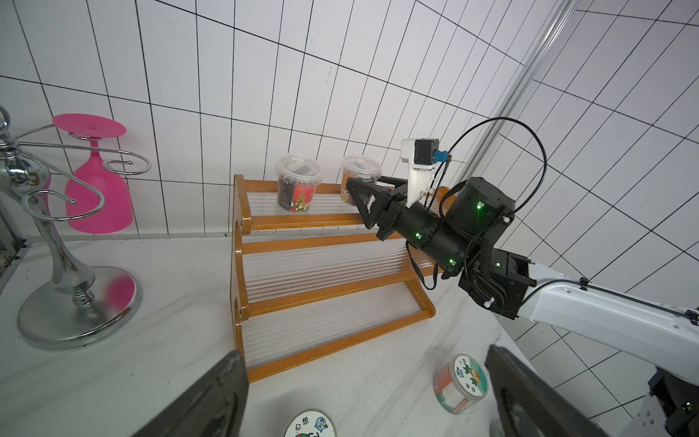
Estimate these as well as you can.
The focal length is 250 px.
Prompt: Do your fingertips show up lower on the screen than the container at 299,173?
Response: Yes.

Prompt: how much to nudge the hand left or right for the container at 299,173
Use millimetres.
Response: Something like 88 millimetres to the left.

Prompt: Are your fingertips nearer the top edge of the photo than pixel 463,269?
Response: No.

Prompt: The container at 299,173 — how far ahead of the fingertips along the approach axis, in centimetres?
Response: 27.6 centimetres forward.

